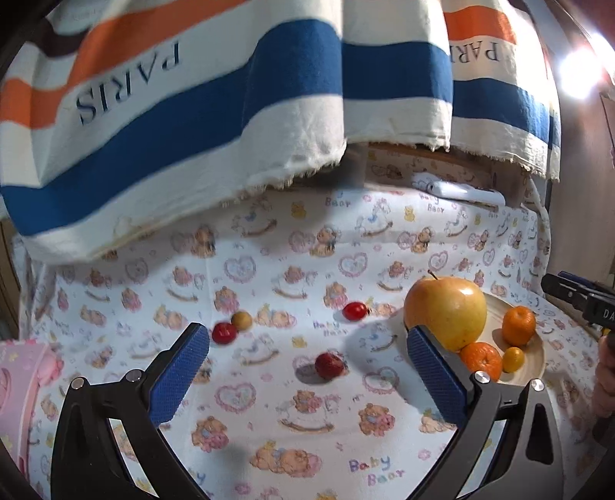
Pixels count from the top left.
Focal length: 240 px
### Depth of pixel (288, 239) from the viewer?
25.0 cm

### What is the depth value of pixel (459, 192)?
26.3 cm

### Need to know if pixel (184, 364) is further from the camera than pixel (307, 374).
no

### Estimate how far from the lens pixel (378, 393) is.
17.8 cm

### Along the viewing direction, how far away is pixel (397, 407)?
16.0 cm

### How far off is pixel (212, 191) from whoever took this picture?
17.7 cm

